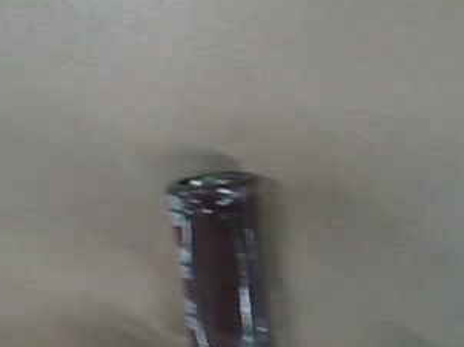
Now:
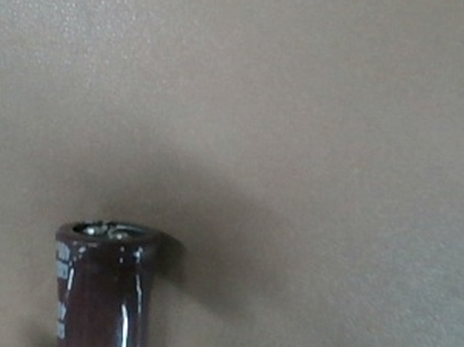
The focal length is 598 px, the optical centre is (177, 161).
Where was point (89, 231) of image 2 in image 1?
[194, 182]
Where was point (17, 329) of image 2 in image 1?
[146, 283]
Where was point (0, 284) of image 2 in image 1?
[124, 246]
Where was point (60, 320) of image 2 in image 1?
[183, 263]
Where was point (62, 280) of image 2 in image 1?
[177, 227]
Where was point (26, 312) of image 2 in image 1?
[151, 267]
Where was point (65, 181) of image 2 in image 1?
[164, 145]
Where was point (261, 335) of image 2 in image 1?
[368, 254]
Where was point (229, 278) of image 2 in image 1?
[328, 206]
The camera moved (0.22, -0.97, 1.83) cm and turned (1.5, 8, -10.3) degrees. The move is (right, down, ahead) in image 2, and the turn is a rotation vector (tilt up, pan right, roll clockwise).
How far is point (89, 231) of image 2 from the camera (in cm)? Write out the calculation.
In image 1: (194, 182)
Lens distortion: small
With the camera's turn undone = (194, 182) rotated by (-1.5, -8, 10.3) degrees = (105, 193)
Shift in y = 193 - 231 = -38 px
Pixels from centre = 193 - 161 = 32 px
Depth = (focal length * move down - pixels from centre * move ahead) / shift = (598 * (-0.97) - 32 * 1.83) / (-38) = (-580.06 - 58.56) / (-38) = -638.62 / (-38) = 16.8 cm
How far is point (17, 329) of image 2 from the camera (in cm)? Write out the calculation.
In image 1: (146, 283)
Lens distortion: small
With the camera's turn undone = (146, 283) rotated by (-1.5, -8, 10.3) degrees = (38, 287)
Shift in y = 287 - 329 = -42 px
Pixels from centre = 287 - 161 = 126 px
Depth = (focal length * move down - pixels from centre * move ahead) / shift = (598 * (-0.97) - 126 * 1.83) / (-42) = (-580.06 - 230.58) / (-42) = -810.64 / (-42) = 19.3 cm
